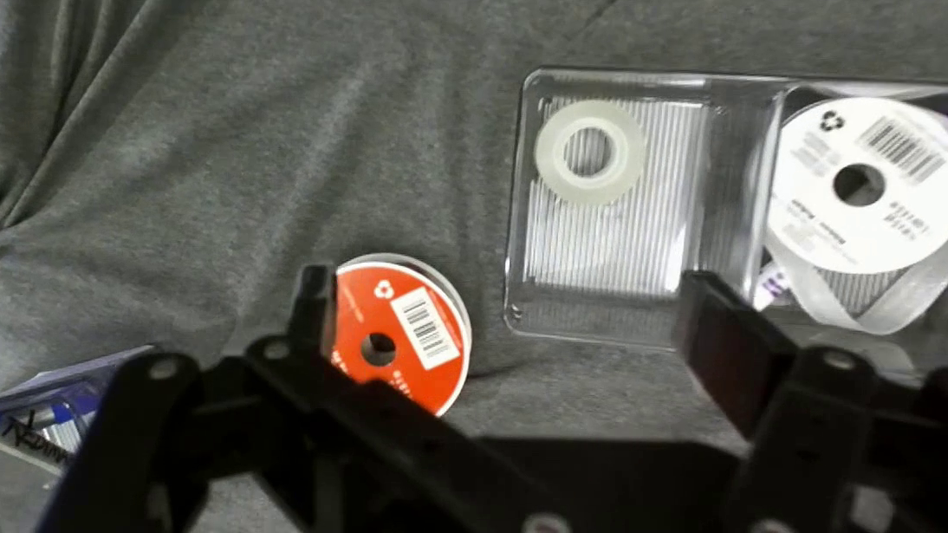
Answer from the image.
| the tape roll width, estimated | 59 millimeters |
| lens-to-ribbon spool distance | 323 millimeters |
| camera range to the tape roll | 347 millimeters |
